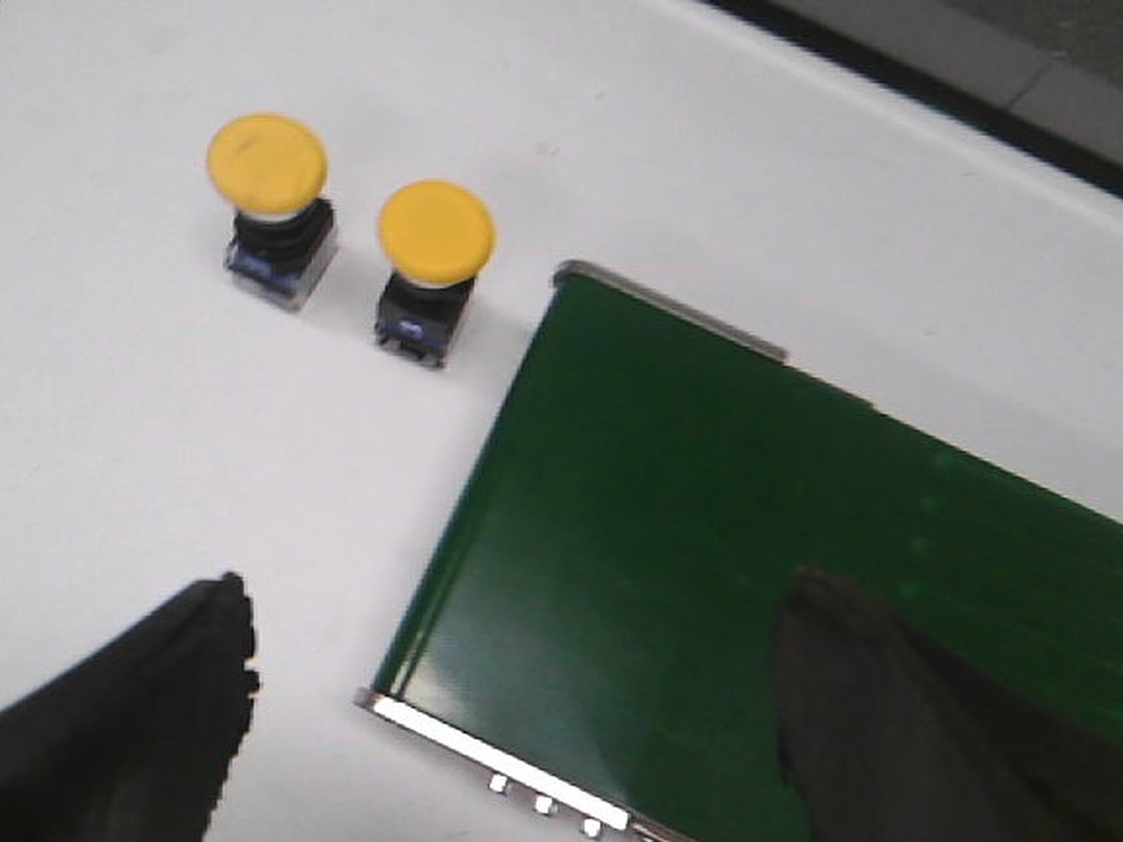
**What's the minimum gripper opening that fits around the yellow button @ [266, 159]?**
38 mm

**How far back from the lens is the yellow button @ [266, 159]?**
314 mm

